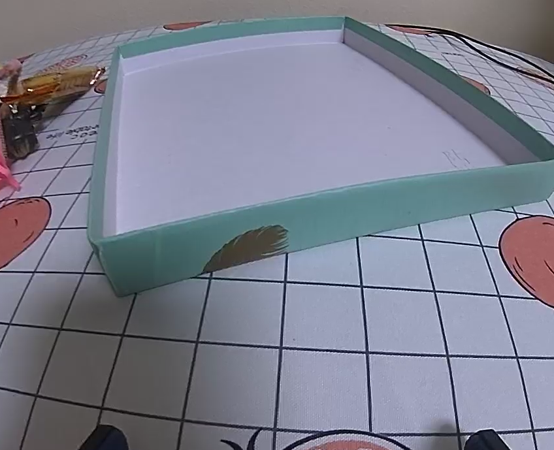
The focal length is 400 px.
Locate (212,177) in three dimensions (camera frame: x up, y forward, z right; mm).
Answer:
(25, 203, -32)

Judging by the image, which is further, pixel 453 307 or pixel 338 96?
pixel 338 96

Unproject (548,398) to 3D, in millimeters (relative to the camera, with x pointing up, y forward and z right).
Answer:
(-56, 109, 97)

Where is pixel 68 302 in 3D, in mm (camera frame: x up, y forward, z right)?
(-28, 147, -86)

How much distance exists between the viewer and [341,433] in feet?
0.347

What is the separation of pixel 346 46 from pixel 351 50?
0.052 feet

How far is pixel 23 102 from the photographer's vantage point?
259 millimetres

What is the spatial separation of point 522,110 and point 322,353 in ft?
0.978

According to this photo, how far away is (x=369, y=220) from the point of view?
163mm

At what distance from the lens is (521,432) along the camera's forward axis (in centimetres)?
10.1

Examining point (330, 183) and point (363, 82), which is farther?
point (363, 82)

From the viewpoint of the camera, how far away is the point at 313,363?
0.409 ft

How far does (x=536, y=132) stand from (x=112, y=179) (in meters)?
0.228

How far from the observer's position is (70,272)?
0.526 ft

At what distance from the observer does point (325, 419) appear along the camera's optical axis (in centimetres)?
10.9

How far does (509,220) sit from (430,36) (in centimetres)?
37.4

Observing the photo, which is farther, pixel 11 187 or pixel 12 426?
pixel 11 187

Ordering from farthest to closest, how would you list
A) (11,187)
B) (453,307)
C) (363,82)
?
(363,82) → (11,187) → (453,307)

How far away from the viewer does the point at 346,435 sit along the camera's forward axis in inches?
4.14

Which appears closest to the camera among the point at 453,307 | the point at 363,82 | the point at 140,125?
the point at 453,307

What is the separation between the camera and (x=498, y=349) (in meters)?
0.125

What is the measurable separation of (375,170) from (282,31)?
24.4 cm

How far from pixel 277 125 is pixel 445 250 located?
0.421ft
